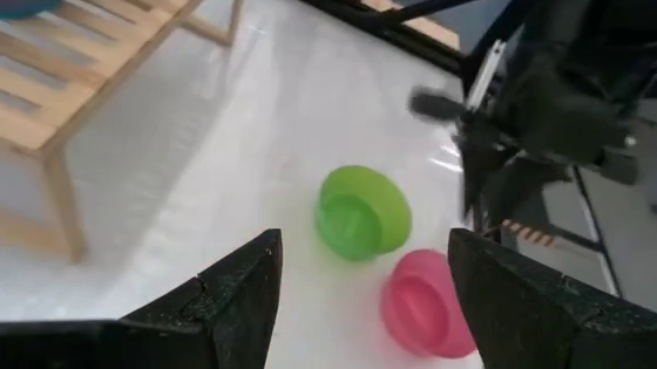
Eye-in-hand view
1. Robot, is the pale pink bowl at (420,311) under 200 millimetres from your finger tips? (yes/no)
no
2. How far forward is the lime green bowl at (364,213), measured from the fingertips along where the gripper points (mm)? A rough figure will do.
352 millimetres
